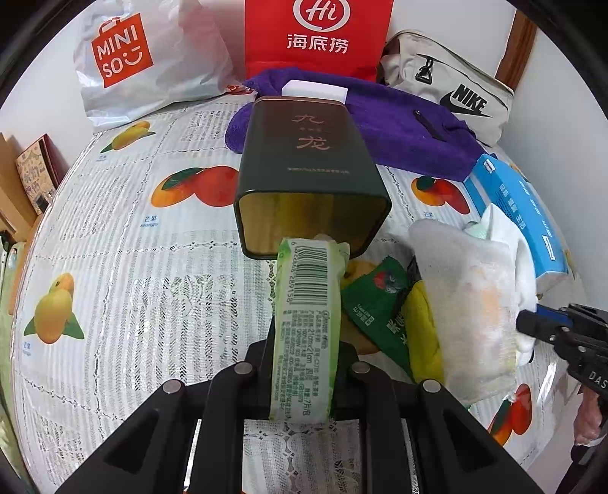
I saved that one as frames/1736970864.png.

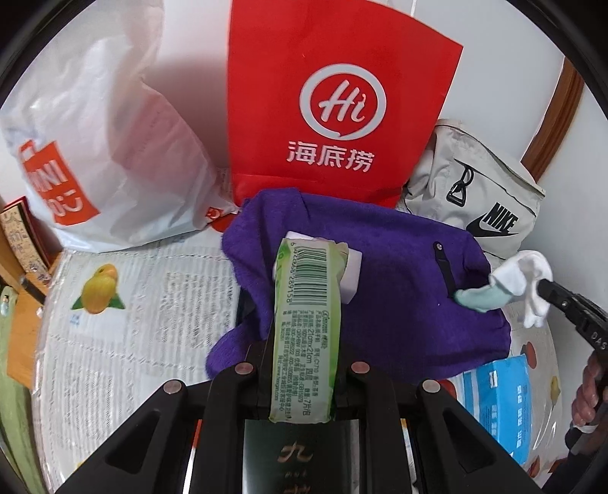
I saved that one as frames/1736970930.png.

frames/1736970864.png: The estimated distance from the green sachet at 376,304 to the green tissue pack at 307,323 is 78 millimeters.
